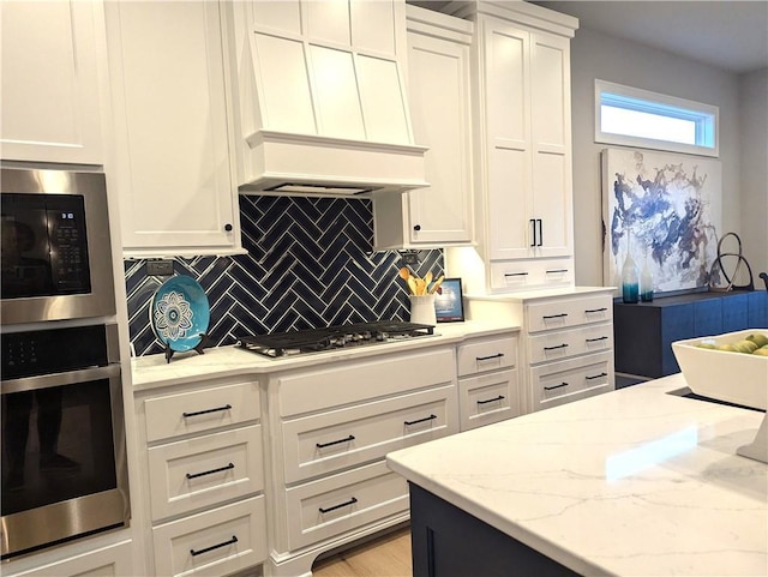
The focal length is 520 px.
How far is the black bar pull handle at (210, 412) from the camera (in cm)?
196.9
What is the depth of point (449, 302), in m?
3.121
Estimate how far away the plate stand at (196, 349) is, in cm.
235.4
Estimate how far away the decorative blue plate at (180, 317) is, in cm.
227.3
